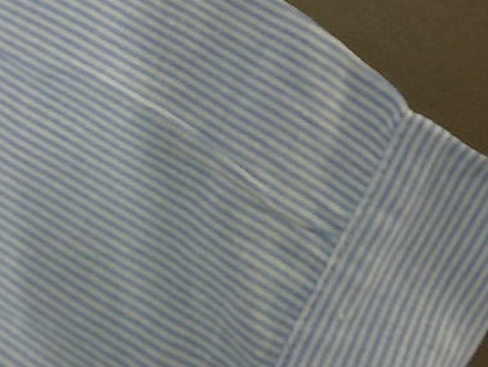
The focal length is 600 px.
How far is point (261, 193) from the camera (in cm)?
15.3
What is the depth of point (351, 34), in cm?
15.3
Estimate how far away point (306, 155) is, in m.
0.153
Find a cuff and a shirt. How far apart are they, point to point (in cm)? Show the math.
Cuff: pixel (447, 229), depth ≈ 15.0 cm
Shirt: pixel (137, 198), depth ≈ 15.6 cm
Gap across the image ≈ 7.9 cm
Depth gap = 15.6 - 15.0 = 0.6 cm
Distance = sqrt(gap across the image^2 + depth gap^2) = sqrt(7.9^2 + 0.6^2) = 7.9 cm
